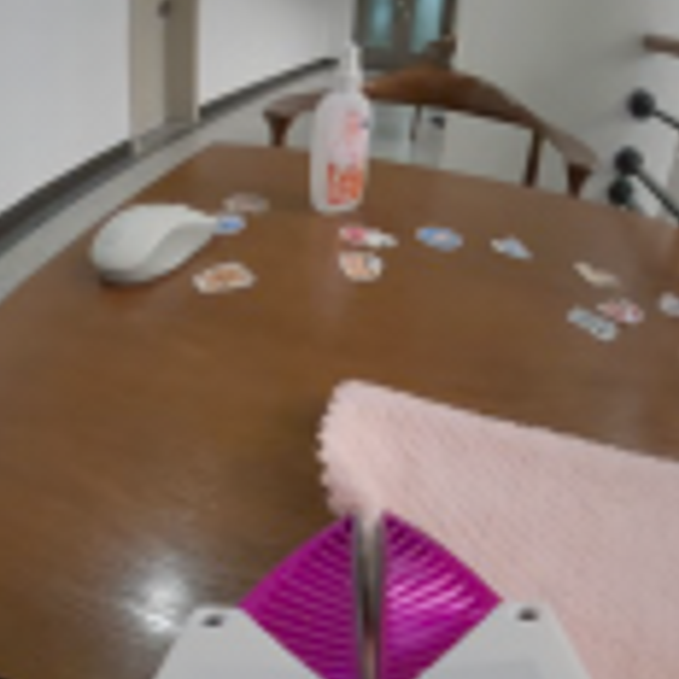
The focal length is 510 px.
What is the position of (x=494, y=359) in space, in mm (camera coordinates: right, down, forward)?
(94, 13, 302)

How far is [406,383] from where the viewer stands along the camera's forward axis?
28.1 centimetres

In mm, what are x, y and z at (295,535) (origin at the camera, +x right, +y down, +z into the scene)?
(-18, 80, 199)

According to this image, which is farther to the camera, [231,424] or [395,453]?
[231,424]

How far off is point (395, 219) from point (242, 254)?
0.150 metres

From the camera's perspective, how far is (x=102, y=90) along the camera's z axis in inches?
96.43

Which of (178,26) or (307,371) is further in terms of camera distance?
(178,26)

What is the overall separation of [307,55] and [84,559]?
253.40 inches

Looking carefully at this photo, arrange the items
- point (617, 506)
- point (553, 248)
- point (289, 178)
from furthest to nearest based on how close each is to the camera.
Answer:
1. point (289, 178)
2. point (553, 248)
3. point (617, 506)

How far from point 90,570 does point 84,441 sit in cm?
7.3

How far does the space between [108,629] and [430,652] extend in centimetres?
13.2

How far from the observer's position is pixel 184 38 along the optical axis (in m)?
3.175

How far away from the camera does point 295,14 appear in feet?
15.850

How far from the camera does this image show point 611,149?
1284 mm

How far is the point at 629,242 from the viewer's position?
18.62 inches

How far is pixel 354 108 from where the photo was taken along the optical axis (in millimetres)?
400

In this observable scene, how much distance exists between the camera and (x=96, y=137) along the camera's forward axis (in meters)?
2.539

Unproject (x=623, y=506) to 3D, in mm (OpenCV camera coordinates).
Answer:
(128, 77, 198)

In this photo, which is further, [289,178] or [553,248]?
[289,178]

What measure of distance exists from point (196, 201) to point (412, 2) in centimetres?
701.1

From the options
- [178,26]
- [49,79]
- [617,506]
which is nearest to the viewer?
[617,506]

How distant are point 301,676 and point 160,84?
13.097 feet

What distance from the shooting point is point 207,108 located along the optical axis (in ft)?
12.393
